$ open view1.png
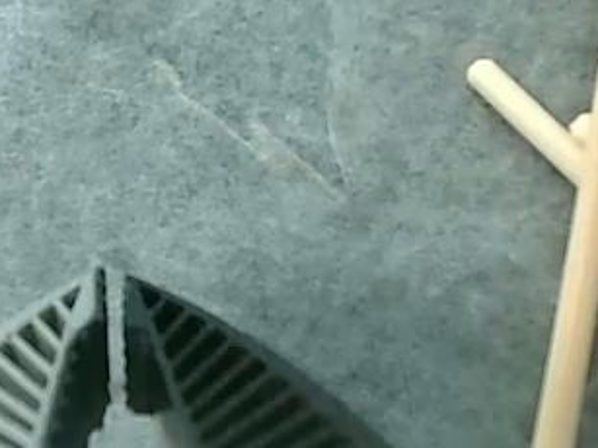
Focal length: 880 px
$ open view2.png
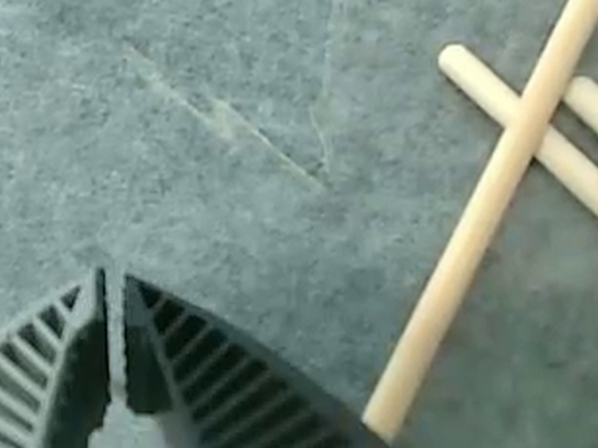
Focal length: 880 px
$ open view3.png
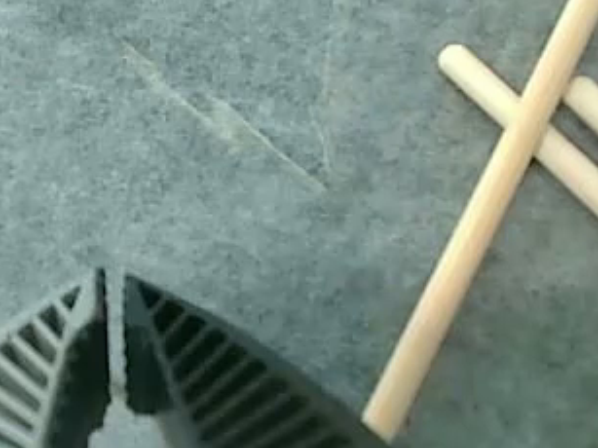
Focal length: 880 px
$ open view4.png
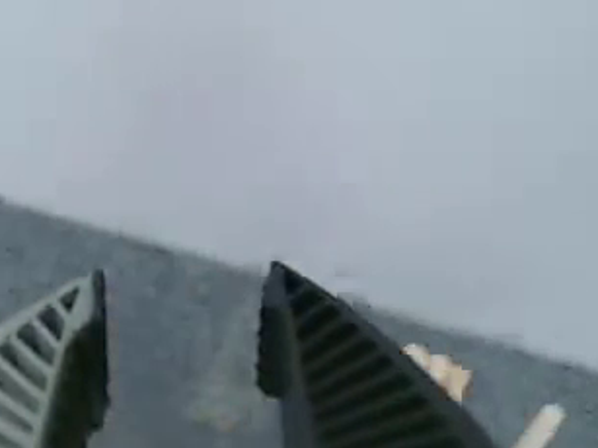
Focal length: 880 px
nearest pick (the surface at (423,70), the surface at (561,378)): the surface at (423,70)
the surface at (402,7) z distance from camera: 39 cm
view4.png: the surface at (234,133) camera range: 45 cm
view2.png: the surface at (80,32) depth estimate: 14 cm
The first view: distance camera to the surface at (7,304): 15 cm
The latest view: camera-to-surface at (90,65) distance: 42 cm
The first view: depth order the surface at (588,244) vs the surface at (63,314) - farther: the surface at (588,244)
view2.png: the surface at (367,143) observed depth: 14 cm
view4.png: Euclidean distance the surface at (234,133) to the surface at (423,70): 10 cm
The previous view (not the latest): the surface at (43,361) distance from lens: 11 cm
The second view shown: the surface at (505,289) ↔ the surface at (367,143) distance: 3 cm
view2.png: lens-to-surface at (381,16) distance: 14 cm
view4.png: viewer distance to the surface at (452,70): 42 cm
